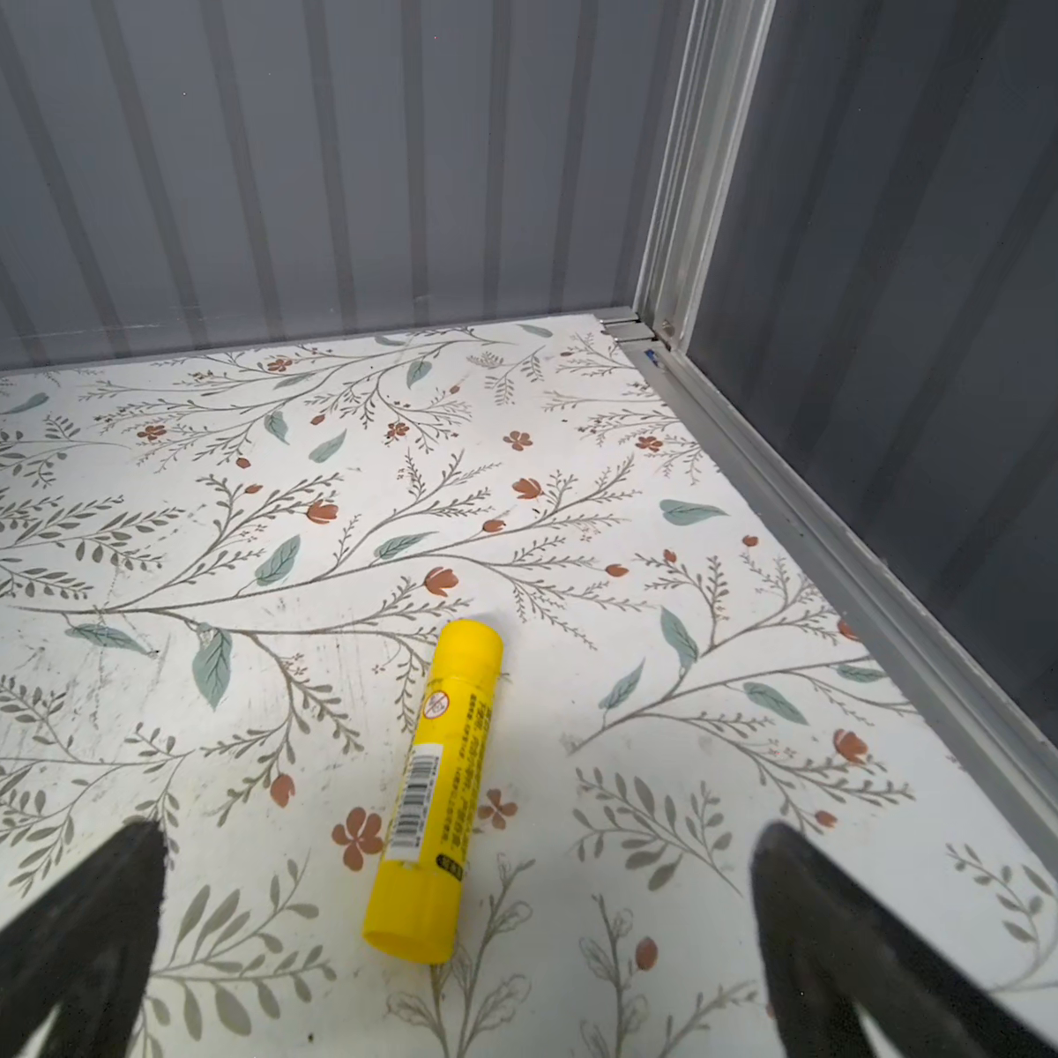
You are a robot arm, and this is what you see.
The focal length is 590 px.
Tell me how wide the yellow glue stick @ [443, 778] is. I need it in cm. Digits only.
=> 2.3
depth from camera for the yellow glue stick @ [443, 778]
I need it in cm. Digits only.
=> 17.9
